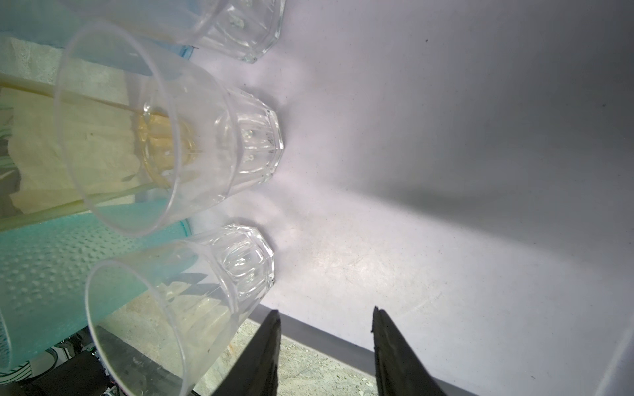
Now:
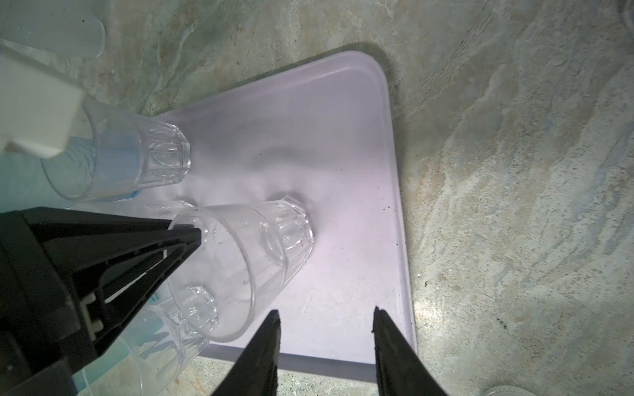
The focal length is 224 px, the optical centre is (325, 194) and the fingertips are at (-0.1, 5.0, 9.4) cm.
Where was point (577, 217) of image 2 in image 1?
out of view
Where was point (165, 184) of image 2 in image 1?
[230, 56]
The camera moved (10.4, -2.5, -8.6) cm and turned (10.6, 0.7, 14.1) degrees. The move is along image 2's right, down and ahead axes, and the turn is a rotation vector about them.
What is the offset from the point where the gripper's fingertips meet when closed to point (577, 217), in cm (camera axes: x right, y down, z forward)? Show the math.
In image 1: out of view, so can't triangulate
Estimated depth ≈ 15.4 cm
Right of the camera = (x − centre x) × depth / focal length = (577 − 325) × 15.4 / 224 = 17.3 cm
Down from the camera = (y − centre y) × depth / focal length = (217 − 194) × 15.4 / 224 = 1.6 cm
From the fingertips = (right, down, depth) − fingertips = (17.3, 1.6, 15.4) − (-0.1, 5.0, 9.4) = (17.4, -3.4, 6.0) cm
Between the fingers? no
